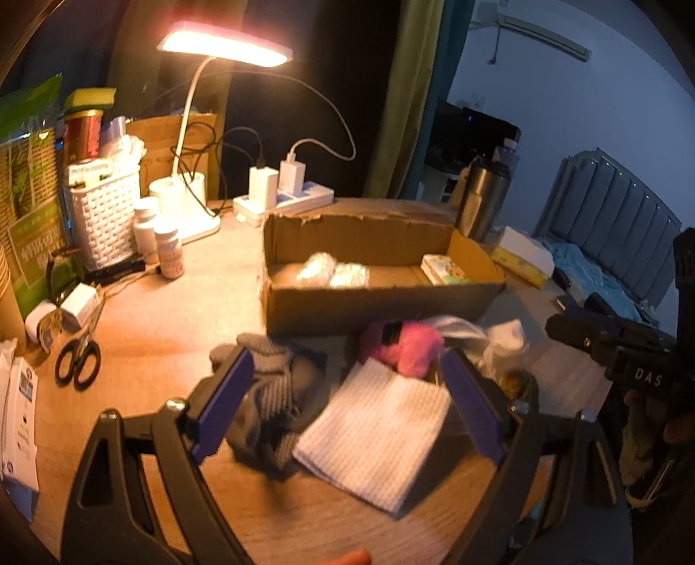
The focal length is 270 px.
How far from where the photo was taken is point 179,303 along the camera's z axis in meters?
0.238

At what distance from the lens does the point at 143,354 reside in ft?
0.591

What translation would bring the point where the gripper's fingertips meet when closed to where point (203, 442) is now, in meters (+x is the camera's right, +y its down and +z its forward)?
(-0.043, 0.014, -0.068)

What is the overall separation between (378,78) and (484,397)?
112.5cm

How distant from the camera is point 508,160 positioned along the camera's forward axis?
1.554 feet

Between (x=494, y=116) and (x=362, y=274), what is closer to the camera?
(x=362, y=274)

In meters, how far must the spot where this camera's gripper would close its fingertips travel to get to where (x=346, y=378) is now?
0.097

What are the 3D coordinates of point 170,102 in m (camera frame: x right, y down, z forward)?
(-0.310, -0.319, 0.318)

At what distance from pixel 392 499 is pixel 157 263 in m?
0.344

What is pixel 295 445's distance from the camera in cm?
15.4

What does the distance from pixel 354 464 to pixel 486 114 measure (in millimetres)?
2062

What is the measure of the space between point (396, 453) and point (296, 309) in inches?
5.28

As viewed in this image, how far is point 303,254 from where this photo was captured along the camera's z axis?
1.037ft

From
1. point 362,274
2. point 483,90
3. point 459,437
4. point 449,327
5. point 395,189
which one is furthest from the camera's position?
point 483,90

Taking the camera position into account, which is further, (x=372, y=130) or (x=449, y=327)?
(x=372, y=130)

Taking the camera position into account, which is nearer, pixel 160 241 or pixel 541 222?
pixel 160 241

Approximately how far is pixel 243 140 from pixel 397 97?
1.948ft

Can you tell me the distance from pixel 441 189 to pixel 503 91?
4.124ft

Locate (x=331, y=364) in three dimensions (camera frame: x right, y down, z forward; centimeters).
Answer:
(-1.1, 7.3, 22.5)

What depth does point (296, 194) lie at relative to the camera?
0.455m

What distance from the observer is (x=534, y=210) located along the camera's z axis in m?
1.675

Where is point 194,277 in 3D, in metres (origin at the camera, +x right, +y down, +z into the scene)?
(-0.174, -0.004, 0.273)

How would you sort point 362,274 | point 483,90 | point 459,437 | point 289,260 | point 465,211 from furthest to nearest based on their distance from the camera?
point 483,90 > point 465,211 > point 289,260 > point 362,274 > point 459,437

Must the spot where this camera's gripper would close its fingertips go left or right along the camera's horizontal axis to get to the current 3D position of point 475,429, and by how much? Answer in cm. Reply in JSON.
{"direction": "right", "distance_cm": 4.6}

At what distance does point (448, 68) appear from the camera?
3.726 feet

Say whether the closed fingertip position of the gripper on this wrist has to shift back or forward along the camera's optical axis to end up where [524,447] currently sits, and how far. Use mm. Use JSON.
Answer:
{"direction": "back", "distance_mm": 80}

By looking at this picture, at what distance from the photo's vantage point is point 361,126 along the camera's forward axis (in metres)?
0.914
